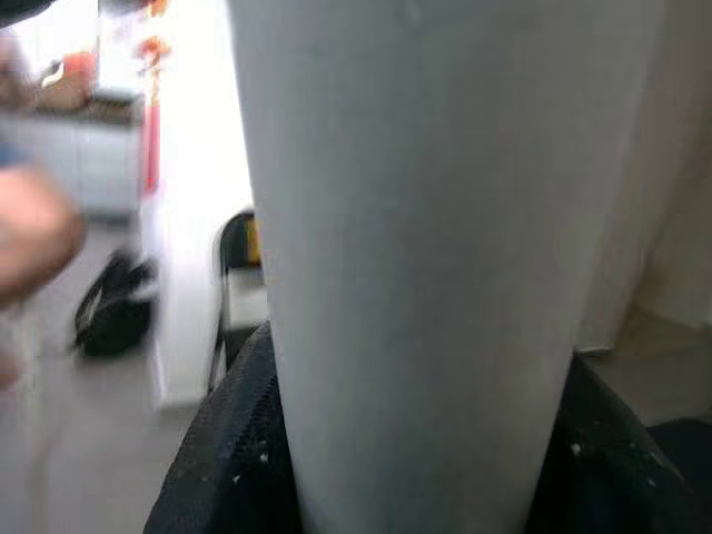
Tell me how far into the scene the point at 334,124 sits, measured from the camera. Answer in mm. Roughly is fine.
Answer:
Estimated at 48 millimeters.
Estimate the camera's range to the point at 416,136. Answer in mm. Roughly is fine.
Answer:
The depth is 46 millimeters.
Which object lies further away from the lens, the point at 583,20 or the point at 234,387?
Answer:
That's the point at 234,387.
